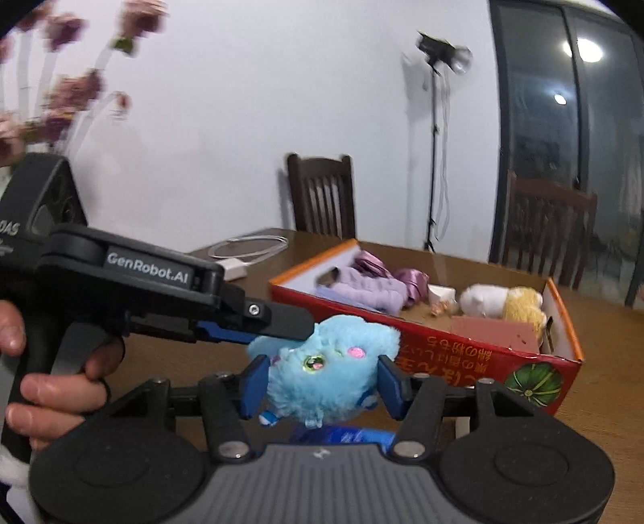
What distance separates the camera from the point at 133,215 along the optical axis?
561 mm

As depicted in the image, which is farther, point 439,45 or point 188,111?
point 439,45

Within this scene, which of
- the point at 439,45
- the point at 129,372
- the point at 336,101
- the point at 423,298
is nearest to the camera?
the point at 129,372

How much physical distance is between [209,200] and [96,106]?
1.318 feet

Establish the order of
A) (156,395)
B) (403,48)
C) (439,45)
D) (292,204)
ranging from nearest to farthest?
(156,395), (292,204), (439,45), (403,48)

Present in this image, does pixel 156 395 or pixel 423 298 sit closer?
pixel 156 395

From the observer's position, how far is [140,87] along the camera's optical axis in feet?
1.505

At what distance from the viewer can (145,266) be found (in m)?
0.087

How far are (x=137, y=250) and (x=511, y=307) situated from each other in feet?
1.262

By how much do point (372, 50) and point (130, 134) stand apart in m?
1.301

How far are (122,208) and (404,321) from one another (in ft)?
2.022

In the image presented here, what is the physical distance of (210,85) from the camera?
60.4 cm

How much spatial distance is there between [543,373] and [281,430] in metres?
0.231

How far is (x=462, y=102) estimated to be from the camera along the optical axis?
56.36 inches

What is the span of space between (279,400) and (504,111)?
205.2cm

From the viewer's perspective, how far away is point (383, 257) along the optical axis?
0.485 metres

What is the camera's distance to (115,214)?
0.523m

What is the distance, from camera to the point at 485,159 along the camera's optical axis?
4.971 feet

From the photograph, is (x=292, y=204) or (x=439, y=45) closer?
(x=292, y=204)

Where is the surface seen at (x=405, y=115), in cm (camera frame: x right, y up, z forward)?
(52.7, 112.6, 162.7)

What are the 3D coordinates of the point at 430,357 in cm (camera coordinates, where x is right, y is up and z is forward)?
(9.7, -6.0, 25.5)

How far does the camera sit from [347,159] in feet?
3.747

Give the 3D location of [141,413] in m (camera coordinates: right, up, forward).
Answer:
(-0.054, -0.036, 0.072)
